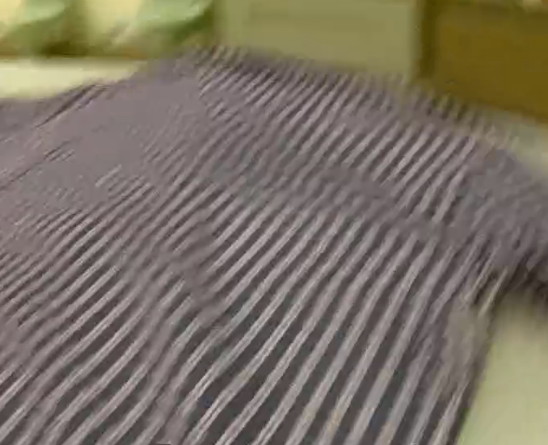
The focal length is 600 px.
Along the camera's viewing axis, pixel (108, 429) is 0.23 metres out.
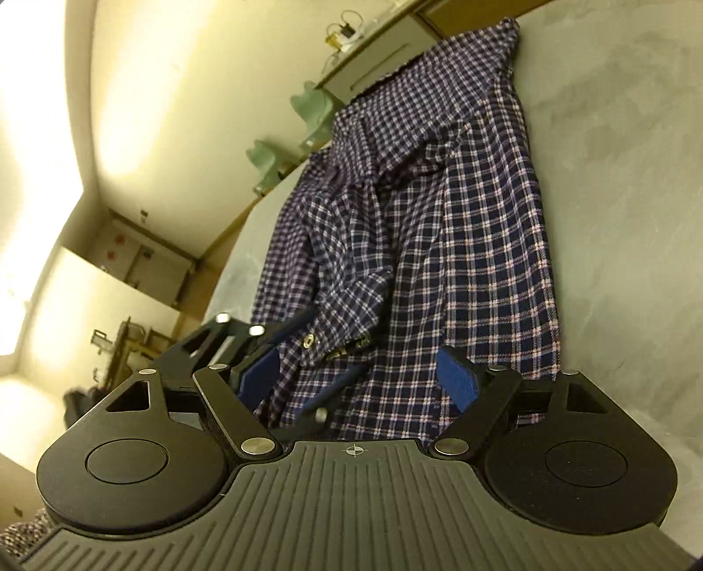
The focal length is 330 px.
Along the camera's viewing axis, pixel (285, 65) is 1.56 metres out.
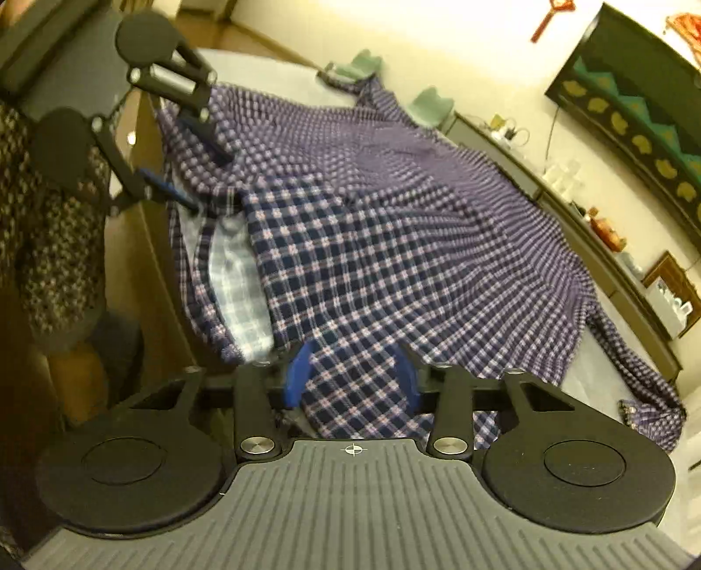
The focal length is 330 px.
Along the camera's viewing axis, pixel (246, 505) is 0.05 metres out.
